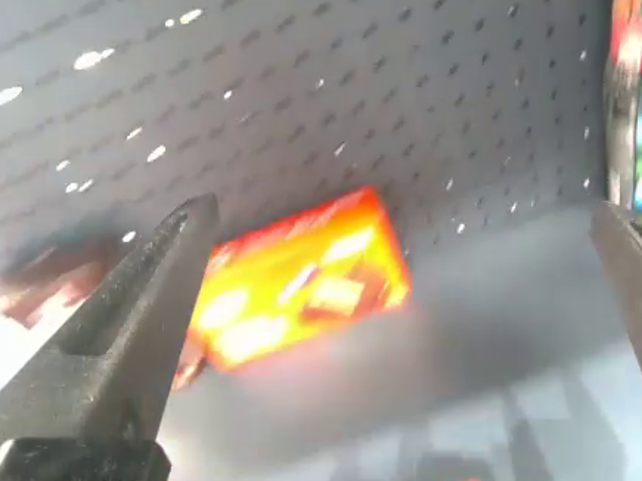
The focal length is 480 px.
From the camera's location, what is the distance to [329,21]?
275 mm

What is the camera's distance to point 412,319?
376 mm

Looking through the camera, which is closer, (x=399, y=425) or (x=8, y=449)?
(x=8, y=449)

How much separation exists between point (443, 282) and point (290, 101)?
0.194 metres

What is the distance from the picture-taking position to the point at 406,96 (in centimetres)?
31.2

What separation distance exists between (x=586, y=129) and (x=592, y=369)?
18.0 cm

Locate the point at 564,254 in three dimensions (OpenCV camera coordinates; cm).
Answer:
(20.0, 1.2, 38.1)

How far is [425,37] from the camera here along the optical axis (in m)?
0.291

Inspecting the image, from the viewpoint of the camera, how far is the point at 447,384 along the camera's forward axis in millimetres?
327

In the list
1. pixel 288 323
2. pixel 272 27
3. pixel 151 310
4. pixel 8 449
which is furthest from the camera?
pixel 288 323

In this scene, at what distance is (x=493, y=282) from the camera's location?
380 mm

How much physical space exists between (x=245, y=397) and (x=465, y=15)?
0.993 feet

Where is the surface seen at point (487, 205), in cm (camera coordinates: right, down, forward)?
(13.5, -2.8, 38.1)

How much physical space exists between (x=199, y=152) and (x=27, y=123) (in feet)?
0.302

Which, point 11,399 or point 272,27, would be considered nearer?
point 11,399

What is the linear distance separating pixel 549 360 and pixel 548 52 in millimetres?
208

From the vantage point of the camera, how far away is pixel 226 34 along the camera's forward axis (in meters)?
0.271

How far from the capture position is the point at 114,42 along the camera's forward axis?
0.869 ft

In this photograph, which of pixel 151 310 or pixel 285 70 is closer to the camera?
pixel 151 310

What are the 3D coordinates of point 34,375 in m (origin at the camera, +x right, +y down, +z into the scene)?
(-0.042, 0.020, 0.075)

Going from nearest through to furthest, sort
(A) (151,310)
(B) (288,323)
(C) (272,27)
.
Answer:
(A) (151,310)
(C) (272,27)
(B) (288,323)

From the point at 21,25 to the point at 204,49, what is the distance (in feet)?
0.286

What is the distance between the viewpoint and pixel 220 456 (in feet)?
1.110
